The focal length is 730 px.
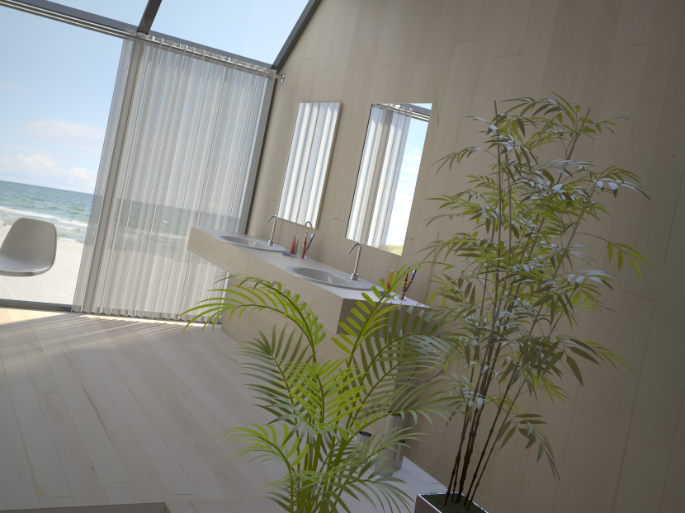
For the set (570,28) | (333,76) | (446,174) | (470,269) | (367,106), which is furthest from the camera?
(333,76)

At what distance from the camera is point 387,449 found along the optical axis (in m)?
3.49

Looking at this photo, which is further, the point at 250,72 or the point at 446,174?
the point at 250,72

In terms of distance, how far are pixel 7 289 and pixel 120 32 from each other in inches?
438

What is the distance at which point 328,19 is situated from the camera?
5.22 meters

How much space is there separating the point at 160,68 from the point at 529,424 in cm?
401

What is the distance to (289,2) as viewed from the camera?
15414mm

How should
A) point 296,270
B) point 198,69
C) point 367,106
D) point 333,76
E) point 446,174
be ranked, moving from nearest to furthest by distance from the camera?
point 446,174, point 296,270, point 367,106, point 333,76, point 198,69

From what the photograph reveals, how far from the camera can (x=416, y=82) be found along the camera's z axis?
13.6ft

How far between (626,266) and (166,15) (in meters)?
14.0

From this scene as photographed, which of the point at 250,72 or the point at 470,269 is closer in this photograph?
the point at 470,269

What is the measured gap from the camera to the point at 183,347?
5.09 metres

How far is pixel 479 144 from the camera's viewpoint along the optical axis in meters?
3.59

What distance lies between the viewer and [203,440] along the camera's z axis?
11.5 ft

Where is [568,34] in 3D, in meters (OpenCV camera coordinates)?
(1.00, -0.98, 3.16)

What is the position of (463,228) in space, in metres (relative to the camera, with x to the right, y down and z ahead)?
(0.60, -0.14, 3.63)

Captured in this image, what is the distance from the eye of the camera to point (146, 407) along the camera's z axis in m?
3.79

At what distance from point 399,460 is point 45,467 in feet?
5.20

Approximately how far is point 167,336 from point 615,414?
134 inches

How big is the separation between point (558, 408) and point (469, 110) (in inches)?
61.1

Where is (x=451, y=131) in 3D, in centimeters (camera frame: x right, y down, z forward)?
(58, -66, 380)

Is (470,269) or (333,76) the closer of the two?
(470,269)

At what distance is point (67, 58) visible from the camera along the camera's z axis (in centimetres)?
1444
